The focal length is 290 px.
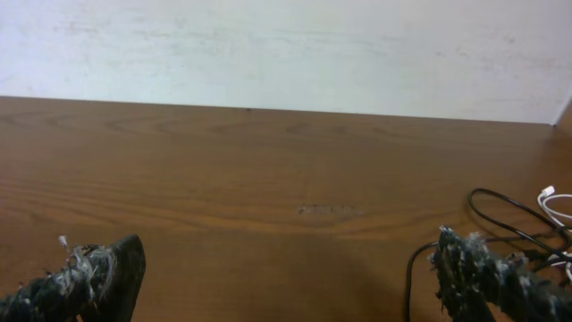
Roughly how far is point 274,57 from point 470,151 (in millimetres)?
390

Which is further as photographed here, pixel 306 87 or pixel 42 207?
pixel 306 87

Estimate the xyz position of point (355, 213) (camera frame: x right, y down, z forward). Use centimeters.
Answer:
(8.8, 6.5, 35.4)

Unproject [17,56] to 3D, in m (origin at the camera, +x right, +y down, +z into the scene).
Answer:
(-0.522, -0.202, 0.565)

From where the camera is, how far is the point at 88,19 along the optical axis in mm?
528

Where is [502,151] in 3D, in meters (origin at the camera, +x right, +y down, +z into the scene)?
(0.384, -0.014, 0.503)

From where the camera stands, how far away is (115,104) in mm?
599

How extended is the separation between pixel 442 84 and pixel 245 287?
21.59 inches

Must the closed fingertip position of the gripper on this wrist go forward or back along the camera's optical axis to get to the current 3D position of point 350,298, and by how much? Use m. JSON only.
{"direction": "forward", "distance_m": 0.165}

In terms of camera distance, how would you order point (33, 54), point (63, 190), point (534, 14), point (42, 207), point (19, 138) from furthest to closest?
point (33, 54)
point (534, 14)
point (19, 138)
point (63, 190)
point (42, 207)

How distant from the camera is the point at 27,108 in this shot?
0.56m

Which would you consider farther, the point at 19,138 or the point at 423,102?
the point at 423,102

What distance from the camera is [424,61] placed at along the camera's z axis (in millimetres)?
559

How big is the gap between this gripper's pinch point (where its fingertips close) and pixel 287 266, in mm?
204

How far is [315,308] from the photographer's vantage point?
0.823 ft

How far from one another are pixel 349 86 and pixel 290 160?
9.33 inches

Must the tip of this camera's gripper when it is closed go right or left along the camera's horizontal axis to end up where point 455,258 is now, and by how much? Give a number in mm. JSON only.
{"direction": "right", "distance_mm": 48}

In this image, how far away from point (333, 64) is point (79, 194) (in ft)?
1.53

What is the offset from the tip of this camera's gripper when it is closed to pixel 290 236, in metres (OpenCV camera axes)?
(0.009, 0.049, 0.223)

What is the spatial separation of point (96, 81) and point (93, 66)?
0.03 metres

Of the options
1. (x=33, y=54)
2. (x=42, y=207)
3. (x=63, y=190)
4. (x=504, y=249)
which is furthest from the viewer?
(x=33, y=54)

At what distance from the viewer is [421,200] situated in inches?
14.95

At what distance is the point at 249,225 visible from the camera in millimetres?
330

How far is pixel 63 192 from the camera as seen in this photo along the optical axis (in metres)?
0.36

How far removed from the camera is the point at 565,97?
0.59 metres

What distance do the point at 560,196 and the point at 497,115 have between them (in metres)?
0.27

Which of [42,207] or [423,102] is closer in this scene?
[42,207]
